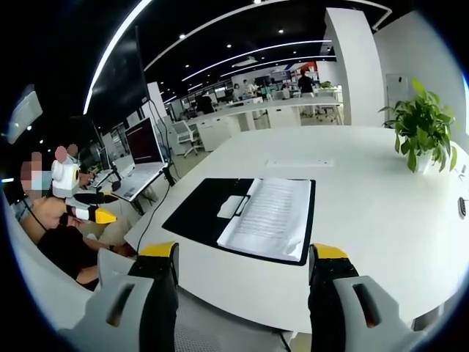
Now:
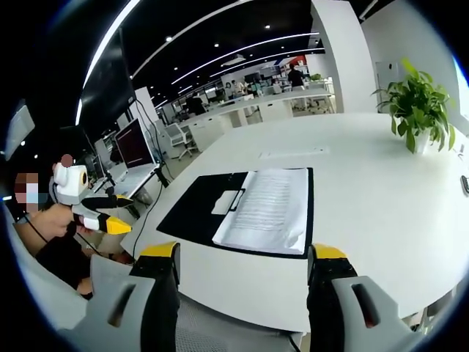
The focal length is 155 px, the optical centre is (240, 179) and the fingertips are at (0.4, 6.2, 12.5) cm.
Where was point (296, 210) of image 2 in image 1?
[296, 220]
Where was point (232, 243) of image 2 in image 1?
[235, 246]
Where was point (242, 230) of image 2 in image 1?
[246, 235]
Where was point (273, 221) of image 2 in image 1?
[274, 229]
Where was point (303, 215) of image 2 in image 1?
[303, 226]
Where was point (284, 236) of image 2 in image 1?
[284, 244]
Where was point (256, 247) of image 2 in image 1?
[257, 252]
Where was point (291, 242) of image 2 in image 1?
[290, 249]
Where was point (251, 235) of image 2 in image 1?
[254, 240]
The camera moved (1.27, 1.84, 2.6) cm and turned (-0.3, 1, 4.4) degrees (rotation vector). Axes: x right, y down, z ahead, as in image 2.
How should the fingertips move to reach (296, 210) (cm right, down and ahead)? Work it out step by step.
Same point in image 1: (296, 220)
Lens distortion: small
Without the rotation = (296, 220) rotated by (0.3, -1, -4.4) degrees = (296, 215)
Disparity in y = 215 - 210 = 5 px, too small to triangulate
Depth ≈ 34.9 cm
Right of the camera ≈ 13.3 cm
Down from the camera ≈ 7.5 cm
Offset = (right, down, depth) - fingertips = (13.3, 7.5, 34.9) - (0.4, 6.2, 12.5) = (12.9, 1.3, 22.4) cm
Would the fingertips close on that exact spot? no
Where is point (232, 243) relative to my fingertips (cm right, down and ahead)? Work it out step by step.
Same point in image 1: (235, 246)
Lens distortion: small
Without the rotation = (235, 246) rotated by (0.3, -1, -4.4) degrees = (237, 245)
Disparity in x = 237 - 232 = 5 px, too small to triangulate
Depth ≈ 33.0 cm
Right of the camera ≈ -1.9 cm
Down from the camera ≈ 14.4 cm
Offset = (right, down, depth) - fingertips = (-1.9, 14.4, 33.0) - (0.4, 6.2, 12.5) = (-2.3, 8.2, 20.5) cm
Would the fingertips close on that exact spot? no
